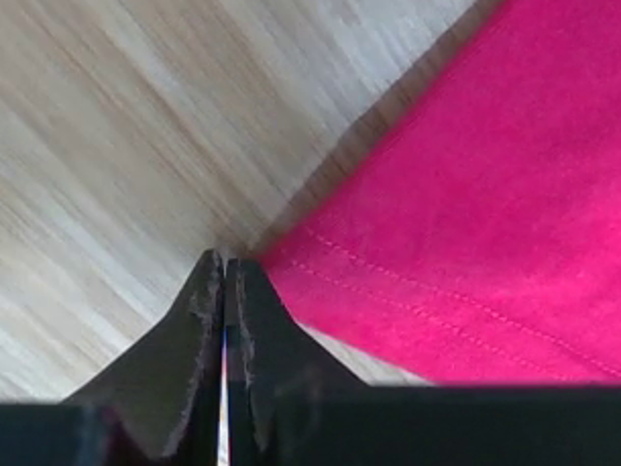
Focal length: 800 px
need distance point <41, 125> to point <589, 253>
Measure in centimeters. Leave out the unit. 10.5
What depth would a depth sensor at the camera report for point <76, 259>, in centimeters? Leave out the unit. 14.9
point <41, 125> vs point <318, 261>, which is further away point <318, 261>
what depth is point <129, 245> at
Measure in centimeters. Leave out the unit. 14.8
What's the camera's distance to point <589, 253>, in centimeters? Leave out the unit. 15.9
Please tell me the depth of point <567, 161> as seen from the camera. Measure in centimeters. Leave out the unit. 14.6
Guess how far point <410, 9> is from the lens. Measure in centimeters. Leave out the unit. 12.7
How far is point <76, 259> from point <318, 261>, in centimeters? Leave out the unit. 4.6
